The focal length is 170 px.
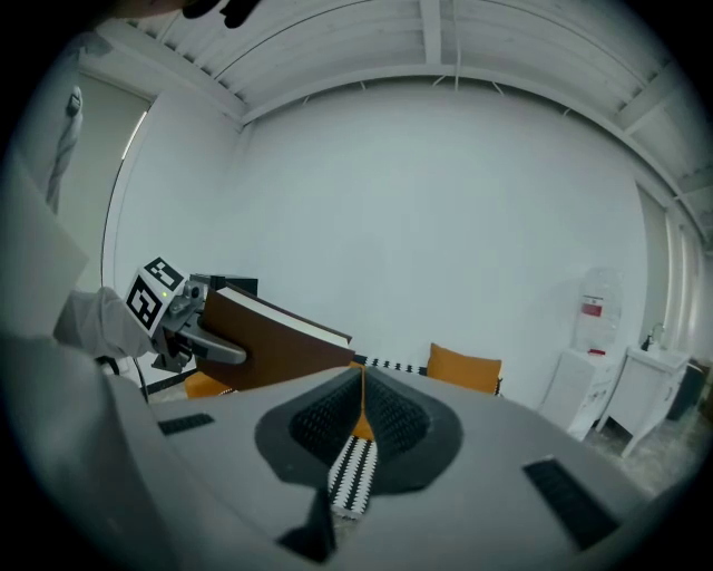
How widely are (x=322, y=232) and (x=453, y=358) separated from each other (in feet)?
3.368

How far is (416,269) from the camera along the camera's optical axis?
2.864 ft

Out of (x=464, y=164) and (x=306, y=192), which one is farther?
(x=306, y=192)

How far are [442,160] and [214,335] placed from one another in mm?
1228

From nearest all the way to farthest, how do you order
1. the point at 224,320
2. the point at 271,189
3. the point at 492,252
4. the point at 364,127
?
the point at 224,320 < the point at 492,252 < the point at 364,127 < the point at 271,189

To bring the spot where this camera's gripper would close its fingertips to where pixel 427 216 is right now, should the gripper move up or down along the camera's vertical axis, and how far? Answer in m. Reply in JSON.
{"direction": "up", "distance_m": 0.416}

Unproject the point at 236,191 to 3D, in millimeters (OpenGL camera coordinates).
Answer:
(-1171, 876, -1273)

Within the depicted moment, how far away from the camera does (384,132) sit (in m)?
0.894

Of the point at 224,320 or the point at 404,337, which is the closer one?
the point at 224,320

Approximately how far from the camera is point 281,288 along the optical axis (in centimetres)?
111.6

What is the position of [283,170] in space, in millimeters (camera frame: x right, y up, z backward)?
(-603, 895, -1117)

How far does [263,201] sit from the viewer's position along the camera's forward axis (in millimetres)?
1167

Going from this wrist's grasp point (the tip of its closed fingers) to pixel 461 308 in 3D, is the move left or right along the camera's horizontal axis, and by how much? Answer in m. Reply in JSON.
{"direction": "right", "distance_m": 0.547}

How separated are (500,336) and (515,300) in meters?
0.210

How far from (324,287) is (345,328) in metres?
0.281

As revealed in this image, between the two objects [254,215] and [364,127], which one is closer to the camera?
[364,127]

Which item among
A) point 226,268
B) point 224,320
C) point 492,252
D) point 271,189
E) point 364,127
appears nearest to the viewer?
point 224,320

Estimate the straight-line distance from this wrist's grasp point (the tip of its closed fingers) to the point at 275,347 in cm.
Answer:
14.3

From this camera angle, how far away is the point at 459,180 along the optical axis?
78.9 centimetres

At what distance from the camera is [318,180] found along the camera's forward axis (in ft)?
3.384

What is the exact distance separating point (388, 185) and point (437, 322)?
2.715 ft

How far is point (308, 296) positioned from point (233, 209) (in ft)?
3.823

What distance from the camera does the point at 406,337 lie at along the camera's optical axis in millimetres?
889

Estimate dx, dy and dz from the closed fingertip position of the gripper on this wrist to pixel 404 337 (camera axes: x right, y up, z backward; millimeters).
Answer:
(256, -246, -784)

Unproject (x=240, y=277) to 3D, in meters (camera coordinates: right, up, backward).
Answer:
(-0.916, 0.047, -1.129)

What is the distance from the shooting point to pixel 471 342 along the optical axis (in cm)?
78.8

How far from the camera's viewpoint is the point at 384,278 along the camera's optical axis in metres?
0.918
